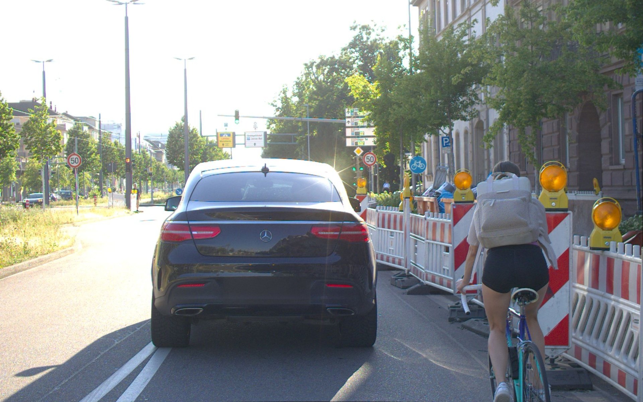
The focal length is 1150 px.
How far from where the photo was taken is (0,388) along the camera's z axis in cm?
849

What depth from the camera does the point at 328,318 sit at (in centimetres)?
946

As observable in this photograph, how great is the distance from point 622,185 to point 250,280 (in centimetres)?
2411

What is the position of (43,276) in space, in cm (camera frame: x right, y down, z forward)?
(-439, 127, 1830)

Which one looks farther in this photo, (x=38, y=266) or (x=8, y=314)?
(x=38, y=266)

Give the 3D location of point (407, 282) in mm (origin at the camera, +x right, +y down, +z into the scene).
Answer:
(1275, 1236, 16688)

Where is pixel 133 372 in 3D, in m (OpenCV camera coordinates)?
(-1.49, 1.40, 9.20)

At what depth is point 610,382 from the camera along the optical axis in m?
8.08

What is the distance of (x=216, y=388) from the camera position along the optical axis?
28.0 ft

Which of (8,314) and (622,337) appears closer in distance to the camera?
(622,337)

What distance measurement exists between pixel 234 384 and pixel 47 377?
145cm

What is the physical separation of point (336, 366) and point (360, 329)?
57 cm

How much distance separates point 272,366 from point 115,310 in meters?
4.89

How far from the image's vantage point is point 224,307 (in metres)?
9.27

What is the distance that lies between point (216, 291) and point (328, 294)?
0.91 metres

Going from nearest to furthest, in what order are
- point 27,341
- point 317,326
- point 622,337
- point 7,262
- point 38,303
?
point 622,337, point 317,326, point 27,341, point 38,303, point 7,262

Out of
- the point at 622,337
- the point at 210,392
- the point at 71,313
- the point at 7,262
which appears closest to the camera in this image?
the point at 622,337

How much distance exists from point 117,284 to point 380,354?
25.4 feet

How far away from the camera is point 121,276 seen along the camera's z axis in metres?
18.5

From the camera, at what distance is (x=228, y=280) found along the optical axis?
9.18 m

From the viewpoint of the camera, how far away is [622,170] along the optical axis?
31439 millimetres

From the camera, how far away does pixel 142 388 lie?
8.48 m

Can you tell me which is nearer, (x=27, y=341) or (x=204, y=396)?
(x=204, y=396)
